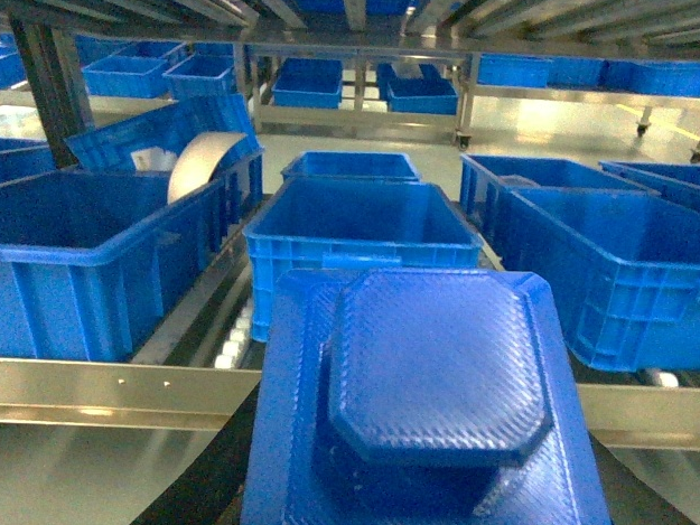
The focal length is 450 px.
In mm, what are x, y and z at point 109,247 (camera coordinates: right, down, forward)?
(-277, -17, 530)

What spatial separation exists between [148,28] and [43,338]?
891mm

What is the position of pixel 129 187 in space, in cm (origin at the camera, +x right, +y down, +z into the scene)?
(-45.7, -15.6, 95.6)

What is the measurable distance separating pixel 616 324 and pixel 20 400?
2.530 feet

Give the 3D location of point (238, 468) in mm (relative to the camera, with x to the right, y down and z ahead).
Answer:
(-17, 31, 67)

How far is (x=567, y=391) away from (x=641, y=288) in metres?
0.598

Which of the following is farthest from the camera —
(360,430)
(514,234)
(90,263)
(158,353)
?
(514,234)

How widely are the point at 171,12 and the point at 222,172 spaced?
0.395 m

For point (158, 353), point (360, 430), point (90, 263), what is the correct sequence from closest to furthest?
1. point (360, 430)
2. point (90, 263)
3. point (158, 353)

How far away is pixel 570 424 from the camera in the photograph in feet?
0.204

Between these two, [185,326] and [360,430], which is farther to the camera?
[185,326]

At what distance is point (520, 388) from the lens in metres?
0.061

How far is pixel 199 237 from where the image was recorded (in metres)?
0.857

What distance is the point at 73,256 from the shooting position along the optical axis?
1.672 ft

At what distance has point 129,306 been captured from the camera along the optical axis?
0.601 m

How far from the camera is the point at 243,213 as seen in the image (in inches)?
48.53

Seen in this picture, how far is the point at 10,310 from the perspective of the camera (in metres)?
0.545

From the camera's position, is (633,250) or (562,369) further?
(633,250)

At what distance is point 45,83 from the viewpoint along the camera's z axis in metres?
1.012

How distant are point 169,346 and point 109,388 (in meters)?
0.086

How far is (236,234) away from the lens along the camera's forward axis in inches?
43.54

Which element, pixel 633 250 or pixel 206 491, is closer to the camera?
pixel 206 491

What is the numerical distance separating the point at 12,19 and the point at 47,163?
35.1cm
